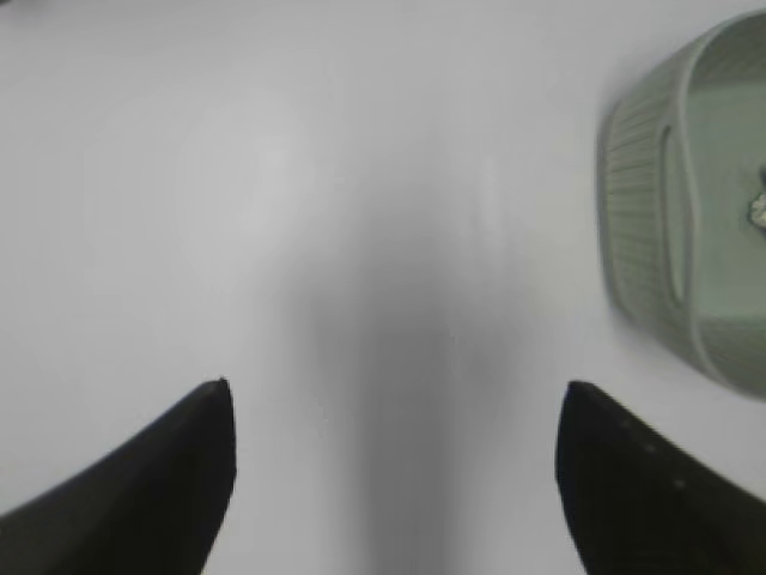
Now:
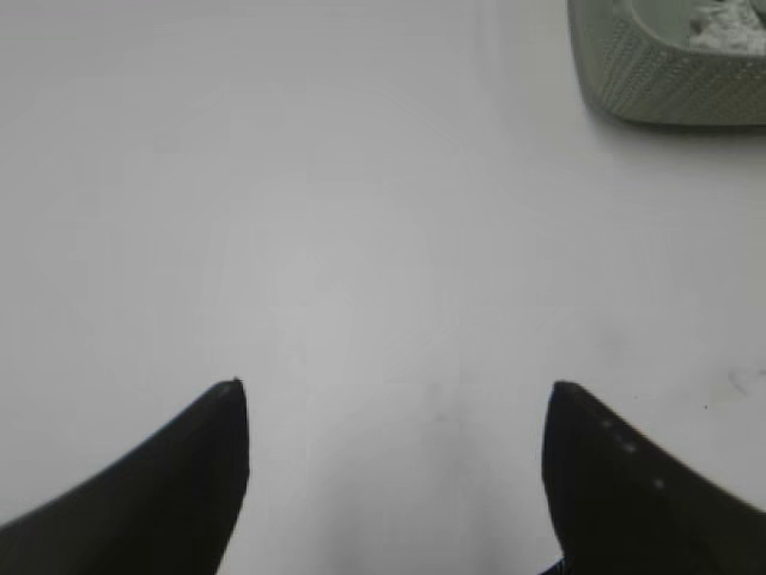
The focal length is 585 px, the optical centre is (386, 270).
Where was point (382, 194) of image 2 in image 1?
[318, 439]
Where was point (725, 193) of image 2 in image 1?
[744, 418]
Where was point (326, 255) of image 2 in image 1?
[253, 521]
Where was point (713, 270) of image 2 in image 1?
hidden
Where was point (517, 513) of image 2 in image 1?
out of view
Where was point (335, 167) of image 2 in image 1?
[257, 407]
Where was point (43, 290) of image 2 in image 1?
out of view
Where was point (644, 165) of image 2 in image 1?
[649, 385]
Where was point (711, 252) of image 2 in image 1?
hidden
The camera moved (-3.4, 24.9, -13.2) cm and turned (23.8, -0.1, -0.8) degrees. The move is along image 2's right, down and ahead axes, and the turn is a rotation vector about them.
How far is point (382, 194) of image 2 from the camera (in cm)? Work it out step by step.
In image 1: (318, 439)
Lens distortion: small
Corrected for the turn = (318, 439) rotated by (-23.8, 0.1, 0.8) degrees = (297, 758)
Disparity in y = 758 − 194 = 564 px
Pixels from centre = 758 − 270 = 488 px
Depth = (focal length × move down − pixels from centre × move ahead) / disparity = (585 × 24.9 − 488 × (-13.2)) / 564 = (14566.5 − (-6441.6)) / 564 = 21008.1 / 564 = 37.2 cm
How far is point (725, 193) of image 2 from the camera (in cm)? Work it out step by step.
In image 1: (744, 418)
Lens distortion: small
Corrected for the turn = (744, 418) rotated by (-23.8, 0.1, 0.8) degrees = (825, 734)
Disparity in y = 734 − 193 = 541 px
Pixels from centre = 734 − 270 = 464 px
Depth = (focal length × move down − pixels from centre × move ahead) / disparity = (585 × 24.9 − 464 × (-13.2)) / 541 = (14566.5 − (-6124.8)) / 541 = 20691.3 / 541 = 38.2 cm
